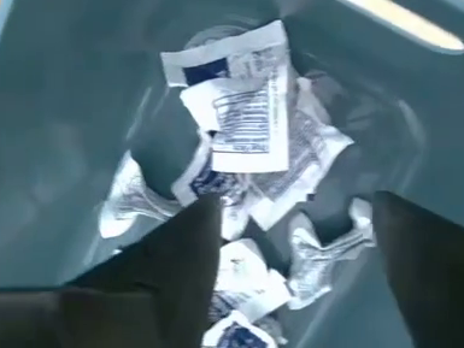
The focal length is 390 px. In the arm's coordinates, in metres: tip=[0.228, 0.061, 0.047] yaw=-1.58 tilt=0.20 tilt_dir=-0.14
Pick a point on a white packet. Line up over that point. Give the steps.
White packet: pixel (319, 142)
Where the gripper would land: (285, 174)
Error right in the picture ≈ 0.014 m
Error up in the picture ≈ 0.011 m
Picture right, in the arm's axes = (cos(yaw), sin(yaw)) = (cos(-1.58), sin(-1.58)) = (-0.009, -1.000)
Picture up, in the arm's axes = (-sin(yaw), cos(yaw)) = (1.000, -0.009)
Move = error right * picture right + error up * picture up = 0.014 * (-0.009, -1.000) + 0.011 * (1.000, -0.009) = (0.011, -0.014) m
New position = tip + move = (0.228, 0.061) + (0.011, -0.014) = (0.239, 0.047) m
Length of the move = sqrt(0.011^2 + (-0.014)^2) = 0.018 m
Lined up already (within 0.02 m)? 0.018 < 0.02, so yes
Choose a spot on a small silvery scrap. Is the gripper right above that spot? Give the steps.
Small silvery scrap: pixel (317, 258)
Where the gripper would land: (285, 174)
Error right in the picture ≈ 0.014 m
Error up in the picture ≈ -0.038 m
Picture right, in the arm's axes = (cos(yaw), sin(yaw)) = (cos(-1.58), sin(-1.58)) = (-0.009, -1.000)
Picture up, in the arm's axes = (-sin(yaw), cos(yaw)) = (1.000, -0.009)
Move = error right * picture right + error up * picture up = 0.014 * (-0.009, -1.000) + (-0.038) * (1.000, -0.009) = (-0.038, -0.014) m
New position = tip + move = (0.228, 0.061) + (-0.038, -0.014) = (0.190, 0.047) m
Length of the move = sqrt((-0.038)^2 + (-0.014)^2) = 0.040 m
Lined up (within 0.02 m)? 0.040 >= 0.02, so no
